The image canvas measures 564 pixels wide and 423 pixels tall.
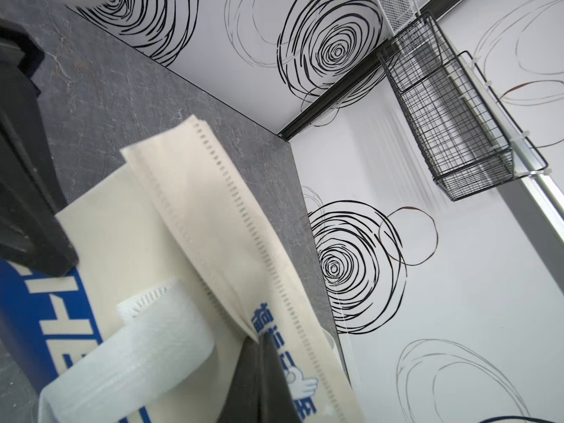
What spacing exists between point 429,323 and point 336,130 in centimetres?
50.0

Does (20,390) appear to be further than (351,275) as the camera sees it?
No

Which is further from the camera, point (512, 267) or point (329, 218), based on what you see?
point (329, 218)

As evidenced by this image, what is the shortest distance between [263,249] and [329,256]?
595mm

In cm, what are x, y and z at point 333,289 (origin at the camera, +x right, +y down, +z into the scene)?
(13.2, 18.9, 63.7)

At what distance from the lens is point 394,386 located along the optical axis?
52.7cm

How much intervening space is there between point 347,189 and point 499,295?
1.154 ft

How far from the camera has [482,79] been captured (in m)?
0.520

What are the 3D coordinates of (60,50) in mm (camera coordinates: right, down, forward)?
(-321, -217, 310)

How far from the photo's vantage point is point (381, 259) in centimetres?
58.9

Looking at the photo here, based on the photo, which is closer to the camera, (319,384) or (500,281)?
(319,384)

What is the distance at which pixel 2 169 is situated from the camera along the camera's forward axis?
3.01 inches

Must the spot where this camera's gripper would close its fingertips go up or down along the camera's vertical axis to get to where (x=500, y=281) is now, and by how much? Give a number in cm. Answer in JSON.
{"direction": "down", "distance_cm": 6.5}

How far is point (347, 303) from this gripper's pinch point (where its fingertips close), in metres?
0.569

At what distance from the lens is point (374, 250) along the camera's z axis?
60.1 centimetres

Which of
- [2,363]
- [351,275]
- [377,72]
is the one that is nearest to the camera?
[2,363]

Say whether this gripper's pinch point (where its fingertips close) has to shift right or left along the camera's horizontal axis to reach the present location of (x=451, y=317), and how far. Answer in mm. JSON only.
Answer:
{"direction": "right", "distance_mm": 332}

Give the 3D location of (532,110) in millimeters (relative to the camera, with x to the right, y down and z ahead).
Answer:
(442, -168, 472)

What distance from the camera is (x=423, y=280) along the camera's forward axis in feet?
1.748

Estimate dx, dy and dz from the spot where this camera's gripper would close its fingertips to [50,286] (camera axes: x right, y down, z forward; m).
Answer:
(-0.096, -0.018, 0.002)

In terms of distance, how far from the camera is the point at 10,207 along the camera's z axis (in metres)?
0.081

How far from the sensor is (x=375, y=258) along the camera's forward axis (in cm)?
59.6

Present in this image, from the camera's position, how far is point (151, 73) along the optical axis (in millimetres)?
428

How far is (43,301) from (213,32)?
0.568m

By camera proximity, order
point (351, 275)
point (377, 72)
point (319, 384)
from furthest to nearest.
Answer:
point (377, 72) → point (351, 275) → point (319, 384)

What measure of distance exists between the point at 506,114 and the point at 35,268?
0.640 meters
